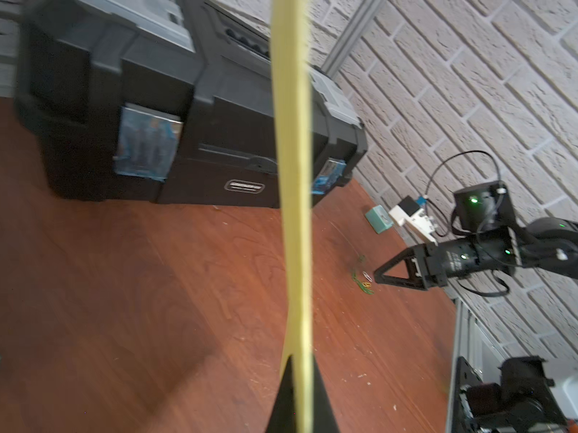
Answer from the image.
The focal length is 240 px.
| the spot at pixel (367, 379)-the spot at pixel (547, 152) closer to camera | the spot at pixel (367, 379) |
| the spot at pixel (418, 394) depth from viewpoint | 39.6 cm |
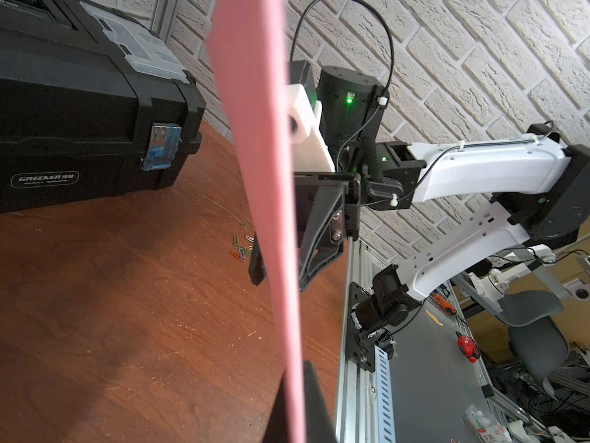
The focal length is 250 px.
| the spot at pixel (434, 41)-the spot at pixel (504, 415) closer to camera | the spot at pixel (434, 41) |
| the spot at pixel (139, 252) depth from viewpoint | 36.1 cm |
